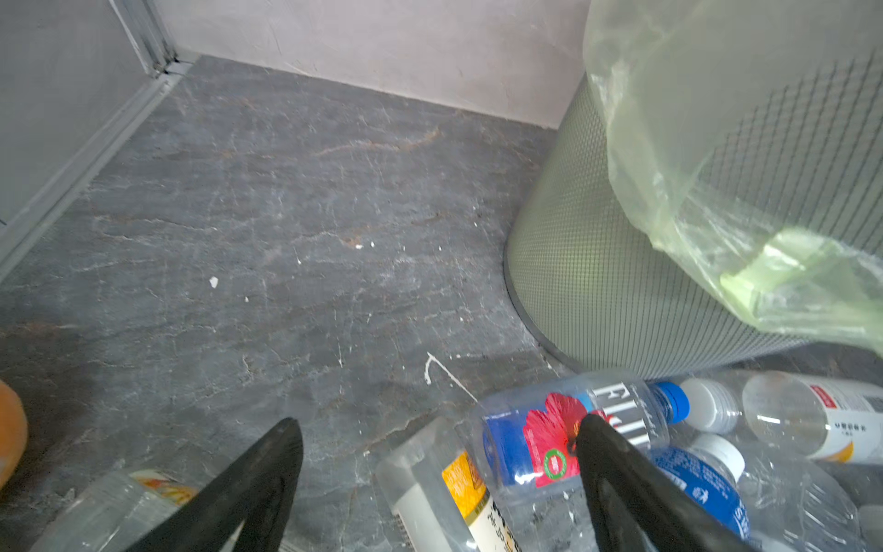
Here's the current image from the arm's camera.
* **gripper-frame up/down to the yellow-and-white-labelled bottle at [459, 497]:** 11.0 cm down
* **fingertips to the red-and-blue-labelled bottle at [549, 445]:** 6.9 cm right, then 9.7 cm down, then 6.5 cm forward
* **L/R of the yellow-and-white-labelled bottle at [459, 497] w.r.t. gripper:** right
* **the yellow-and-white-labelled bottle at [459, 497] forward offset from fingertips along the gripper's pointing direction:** 4.3 cm
